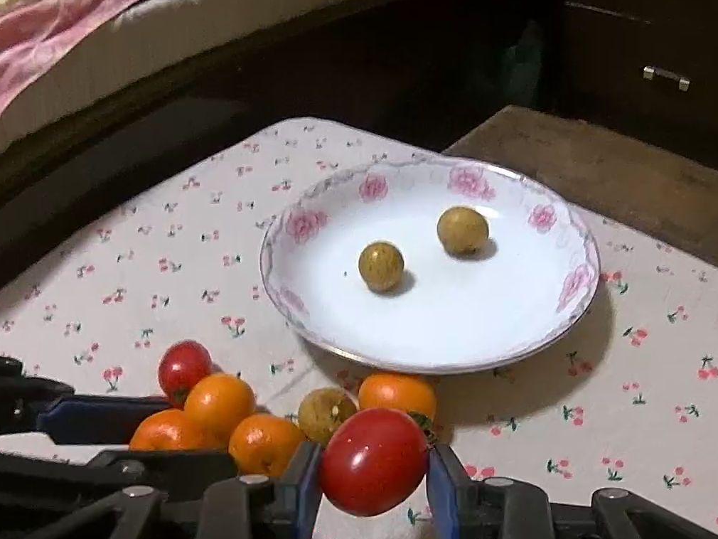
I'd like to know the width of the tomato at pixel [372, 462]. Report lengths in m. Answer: 0.03
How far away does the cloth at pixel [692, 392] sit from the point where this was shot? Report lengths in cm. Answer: 24
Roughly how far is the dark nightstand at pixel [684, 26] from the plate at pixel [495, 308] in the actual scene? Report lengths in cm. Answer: 84
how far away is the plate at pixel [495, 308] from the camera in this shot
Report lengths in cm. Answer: 28
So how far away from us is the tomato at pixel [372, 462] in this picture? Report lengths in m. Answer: 0.13
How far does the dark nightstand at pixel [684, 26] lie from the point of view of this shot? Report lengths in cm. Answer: 71
